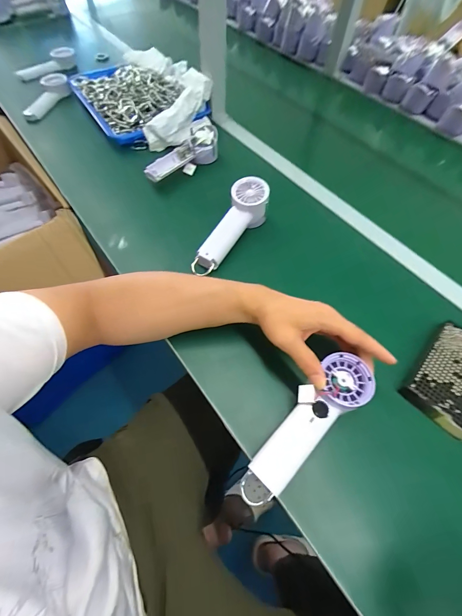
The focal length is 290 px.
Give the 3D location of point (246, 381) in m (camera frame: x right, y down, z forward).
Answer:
(0.024, 0.113, 0.438)

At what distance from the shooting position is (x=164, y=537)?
0.468 meters

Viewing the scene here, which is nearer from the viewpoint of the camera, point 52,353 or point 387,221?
point 52,353

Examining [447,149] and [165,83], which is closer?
[165,83]

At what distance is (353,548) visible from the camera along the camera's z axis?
44.7 cm

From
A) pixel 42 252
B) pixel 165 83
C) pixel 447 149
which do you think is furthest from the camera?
pixel 447 149

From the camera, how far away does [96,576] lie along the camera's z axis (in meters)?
0.305

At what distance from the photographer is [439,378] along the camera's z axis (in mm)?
381

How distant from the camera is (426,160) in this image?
0.826 m

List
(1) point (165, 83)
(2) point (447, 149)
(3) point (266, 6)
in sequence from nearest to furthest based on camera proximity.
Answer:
(1) point (165, 83) < (2) point (447, 149) < (3) point (266, 6)

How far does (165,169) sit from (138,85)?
12.30 inches

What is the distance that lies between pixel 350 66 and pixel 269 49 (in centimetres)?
33.1

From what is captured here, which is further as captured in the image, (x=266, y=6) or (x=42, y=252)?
(x=266, y=6)

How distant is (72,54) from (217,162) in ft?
2.097

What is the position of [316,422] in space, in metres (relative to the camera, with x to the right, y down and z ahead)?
(0.096, 0.128, 0.321)

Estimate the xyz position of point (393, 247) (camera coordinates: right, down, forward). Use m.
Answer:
(0.304, -0.113, 0.534)

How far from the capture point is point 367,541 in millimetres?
444

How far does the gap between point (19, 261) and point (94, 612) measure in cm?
52.3

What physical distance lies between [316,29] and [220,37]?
424 millimetres

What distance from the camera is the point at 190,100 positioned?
2.100ft

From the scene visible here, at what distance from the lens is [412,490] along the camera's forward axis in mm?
452

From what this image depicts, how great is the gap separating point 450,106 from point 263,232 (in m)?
0.614

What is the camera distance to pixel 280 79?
3.498ft
